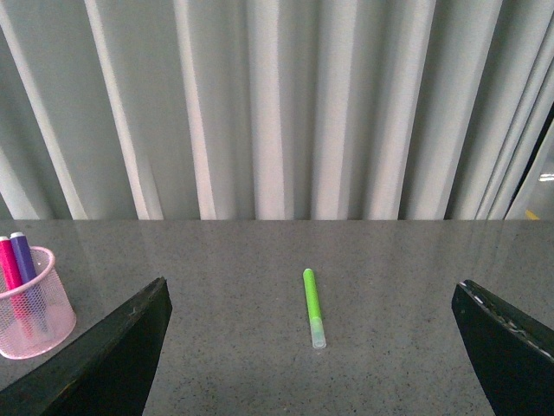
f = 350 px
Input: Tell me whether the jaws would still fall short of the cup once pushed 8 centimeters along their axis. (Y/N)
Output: Y
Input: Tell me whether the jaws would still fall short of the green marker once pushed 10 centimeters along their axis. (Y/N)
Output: Y
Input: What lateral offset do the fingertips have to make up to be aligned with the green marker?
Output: 3.9 centimeters to the right
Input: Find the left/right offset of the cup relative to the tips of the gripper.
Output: 27.7 centimeters to the left
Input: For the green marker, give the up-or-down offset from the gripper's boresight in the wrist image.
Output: 26.1 centimeters down
